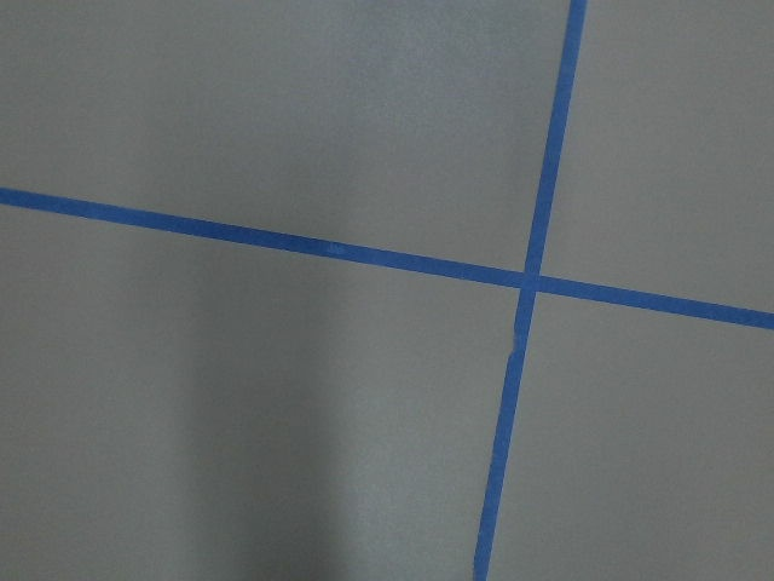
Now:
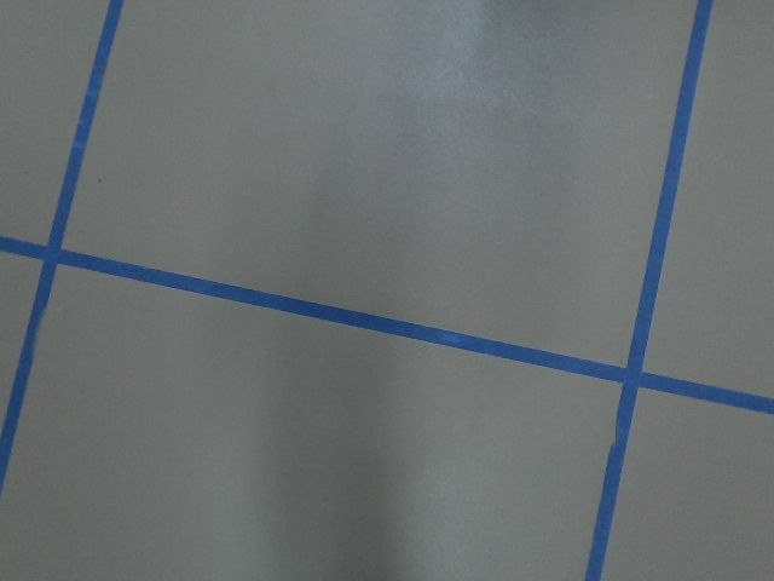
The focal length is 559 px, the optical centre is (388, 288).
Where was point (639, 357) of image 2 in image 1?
[536, 261]
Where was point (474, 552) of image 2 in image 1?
[372, 471]
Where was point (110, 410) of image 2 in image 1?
out of view
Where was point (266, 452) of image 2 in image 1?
[144, 381]
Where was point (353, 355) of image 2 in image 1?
[233, 273]
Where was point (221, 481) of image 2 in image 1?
[97, 415]
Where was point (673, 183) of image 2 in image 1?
[569, 71]
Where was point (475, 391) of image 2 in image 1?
[366, 305]
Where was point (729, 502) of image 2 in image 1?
[630, 405]
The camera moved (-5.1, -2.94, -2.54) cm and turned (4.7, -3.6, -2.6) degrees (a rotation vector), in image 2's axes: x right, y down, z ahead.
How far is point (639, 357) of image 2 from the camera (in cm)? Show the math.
Same point in image 1: (536, 261)
Lens distortion: small
With the camera's turn undone = (536, 261) rotated by (-4.7, 3.6, 2.6) degrees = (574, 314)
Parallax in x = 574 - 639 = -65 px
Pixels from centre = 574 - 388 = 186 px
Depth = (focal length × move right - pixels from centre × move ahead) / parallax = (559 × (-5.1) - 186 × (-2.54)) / (-65) = (-2850.9 - (-472.44)) / (-65) = -2378.46 / (-65) = 36.6 cm
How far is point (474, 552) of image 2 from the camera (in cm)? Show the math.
Same point in image 1: (372, 471)
Lens distortion: small
With the camera's turn undone = (372, 471) rotated by (-4.7, 3.6, 2.6) degrees = (398, 523)
Parallax in x = 398 - 474 = -76 px
Pixels from centre = 398 - 388 = 10 px
Depth = (focal length × move right - pixels from centre × move ahead) / parallax = (559 × (-5.1) - 10 × (-2.54)) / (-76) = (-2850.9 - (-25.4)) / (-76) = -2825.5 / (-76) = 37.2 cm
